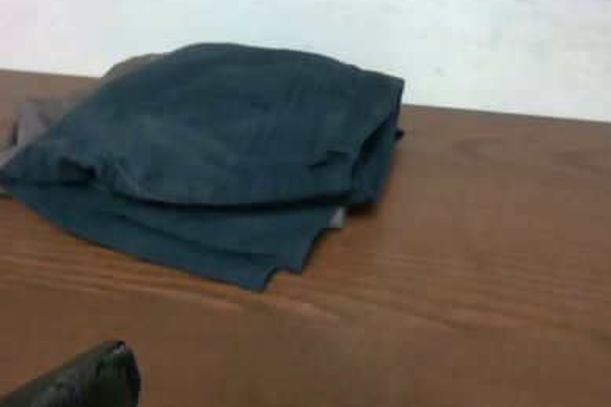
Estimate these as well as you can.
Distance from the fingertips to the fabric near column 200, row 167: 32.1 cm.
